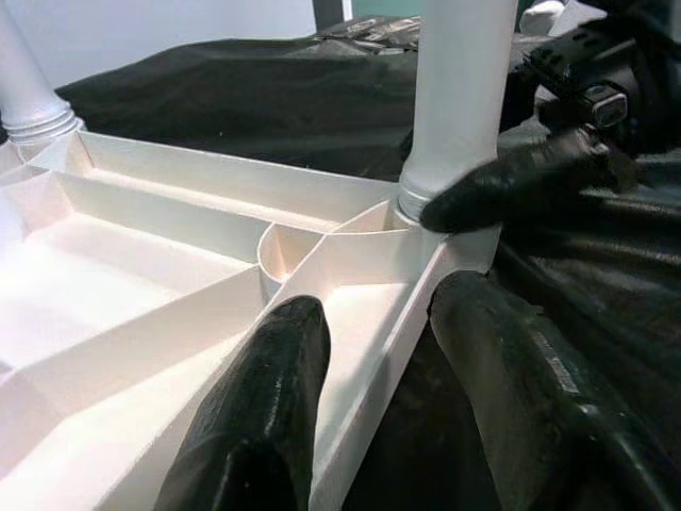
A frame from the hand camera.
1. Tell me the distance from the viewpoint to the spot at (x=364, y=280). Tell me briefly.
Approximately 0.197 m.
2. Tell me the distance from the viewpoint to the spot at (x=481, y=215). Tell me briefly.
Approximately 0.174 m.
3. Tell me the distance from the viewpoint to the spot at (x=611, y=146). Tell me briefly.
Approximately 0.164 m.
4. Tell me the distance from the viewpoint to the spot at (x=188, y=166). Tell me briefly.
Approximately 0.272 m.
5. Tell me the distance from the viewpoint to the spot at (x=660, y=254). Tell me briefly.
Approximately 0.187 m.
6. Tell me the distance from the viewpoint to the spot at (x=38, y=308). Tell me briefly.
Approximately 0.211 m.
